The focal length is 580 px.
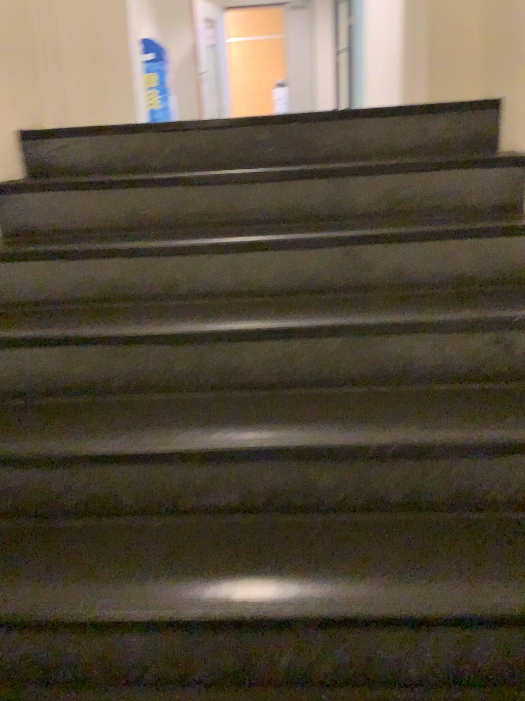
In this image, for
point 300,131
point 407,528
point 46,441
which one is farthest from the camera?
point 300,131

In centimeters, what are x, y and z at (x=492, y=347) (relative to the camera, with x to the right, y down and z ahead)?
(55, 1, 138)

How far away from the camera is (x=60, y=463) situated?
124 cm

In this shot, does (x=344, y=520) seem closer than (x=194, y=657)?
No

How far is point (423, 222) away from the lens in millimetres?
1755

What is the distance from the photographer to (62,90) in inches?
87.0

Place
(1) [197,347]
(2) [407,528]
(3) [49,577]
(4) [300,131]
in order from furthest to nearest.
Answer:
1. (4) [300,131]
2. (1) [197,347]
3. (2) [407,528]
4. (3) [49,577]

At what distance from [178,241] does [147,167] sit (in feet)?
1.80

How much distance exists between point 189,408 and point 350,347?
0.41 meters

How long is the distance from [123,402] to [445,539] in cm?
79

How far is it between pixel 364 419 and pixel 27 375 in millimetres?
844

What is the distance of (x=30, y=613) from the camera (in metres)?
0.99

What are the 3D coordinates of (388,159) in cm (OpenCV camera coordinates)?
(41, -60, 189)

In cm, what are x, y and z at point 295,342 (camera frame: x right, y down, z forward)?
(8, 0, 139)

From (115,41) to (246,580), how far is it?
2.15 meters

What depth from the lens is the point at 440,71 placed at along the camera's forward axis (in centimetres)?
215

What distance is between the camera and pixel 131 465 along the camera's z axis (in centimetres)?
123

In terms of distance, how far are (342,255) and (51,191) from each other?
3.16 feet

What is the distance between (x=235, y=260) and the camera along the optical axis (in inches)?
63.6

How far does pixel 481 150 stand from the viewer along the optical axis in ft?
6.30

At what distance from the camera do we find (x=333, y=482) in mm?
1188

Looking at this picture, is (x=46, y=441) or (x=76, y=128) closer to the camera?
(x=46, y=441)
